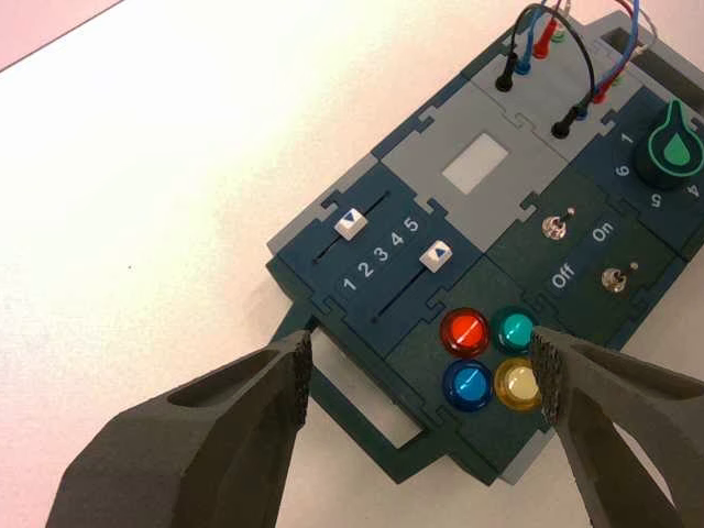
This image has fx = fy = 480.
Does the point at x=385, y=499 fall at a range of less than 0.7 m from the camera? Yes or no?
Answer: yes
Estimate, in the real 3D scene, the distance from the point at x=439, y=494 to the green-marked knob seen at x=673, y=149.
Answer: Around 0.308 m.
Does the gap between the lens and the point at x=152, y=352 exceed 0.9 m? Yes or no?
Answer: no
